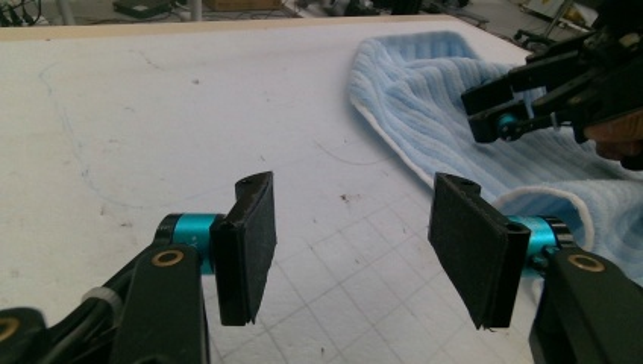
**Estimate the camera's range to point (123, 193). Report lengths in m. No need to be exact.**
Roughly 0.17 m.

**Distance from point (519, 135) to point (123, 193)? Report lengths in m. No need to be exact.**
Close to 0.27 m.

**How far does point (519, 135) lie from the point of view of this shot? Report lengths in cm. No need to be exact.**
About 25 cm.

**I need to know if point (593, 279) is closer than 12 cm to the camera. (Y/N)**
Y

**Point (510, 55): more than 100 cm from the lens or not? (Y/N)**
N

